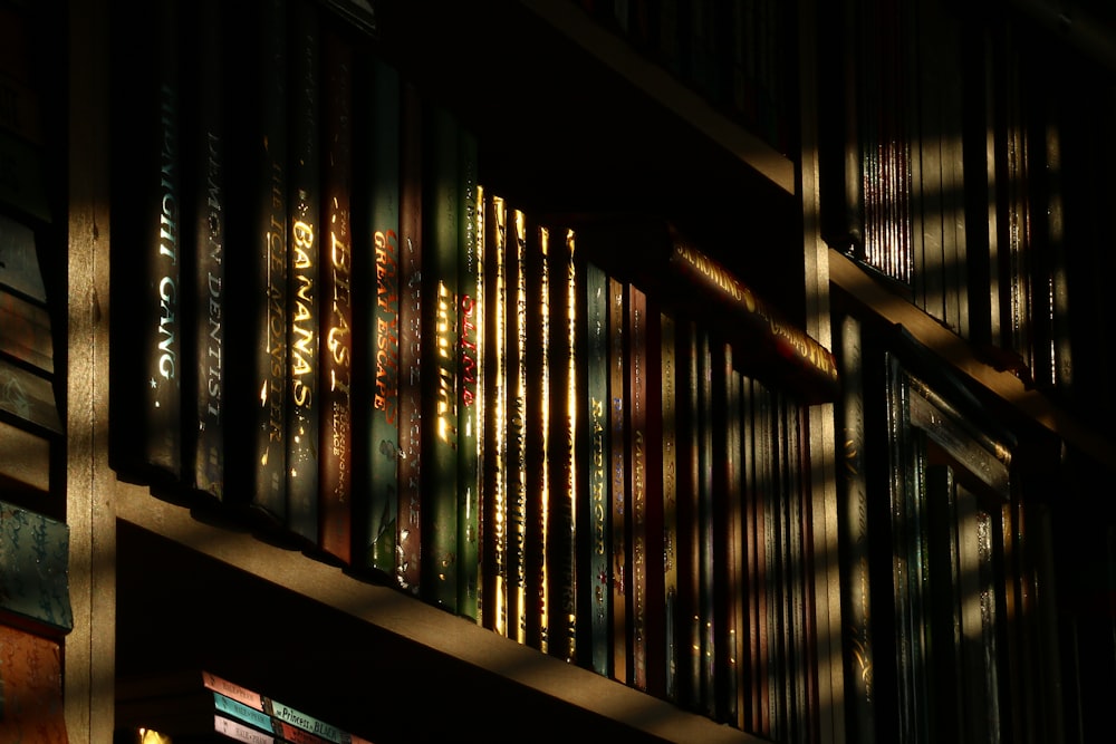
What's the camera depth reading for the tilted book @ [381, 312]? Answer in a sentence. The tilted book @ [381, 312] has a depth from the camera of 1.133 metres.
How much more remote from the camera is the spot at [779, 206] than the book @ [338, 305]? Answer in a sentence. The depth of the spot at [779, 206] exceeds that of the book @ [338, 305] by 0.394 metres.
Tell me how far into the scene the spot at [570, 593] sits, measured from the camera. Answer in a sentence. Measured from the camera, the spot at [570, 593] is 1.245 metres away.
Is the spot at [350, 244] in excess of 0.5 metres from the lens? Yes
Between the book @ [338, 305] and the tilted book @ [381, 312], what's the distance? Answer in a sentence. The actual distance between the book @ [338, 305] and the tilted book @ [381, 312] is close to 0.031 metres.
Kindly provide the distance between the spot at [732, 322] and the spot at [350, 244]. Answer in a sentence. The vector from the spot at [732, 322] to the spot at [350, 244] has a length of 0.309 metres.
